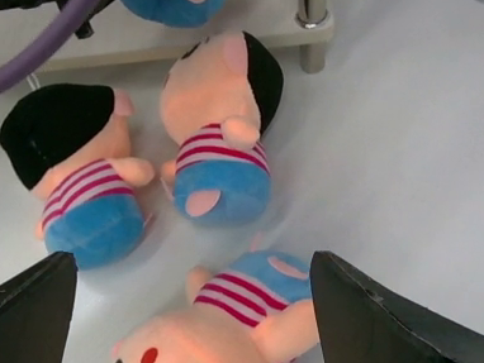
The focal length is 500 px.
To get to the pink-limbed stuffed toy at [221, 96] in this view, which way must the striped shirt at [94, 181] slide, left or right?

Right.

With respect to the image's vertical axis, is the striped shirt at [94, 181] displaced down or up from the pink-limbed stuffed toy?

Down.

